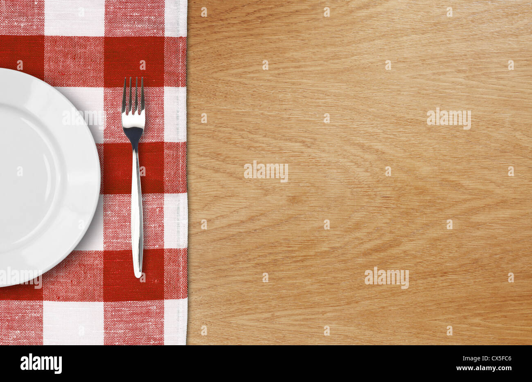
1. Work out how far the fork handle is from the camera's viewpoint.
16.6 in
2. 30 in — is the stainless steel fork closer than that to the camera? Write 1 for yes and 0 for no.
1
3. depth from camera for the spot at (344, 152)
17.4 in
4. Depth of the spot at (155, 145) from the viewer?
16.9 in
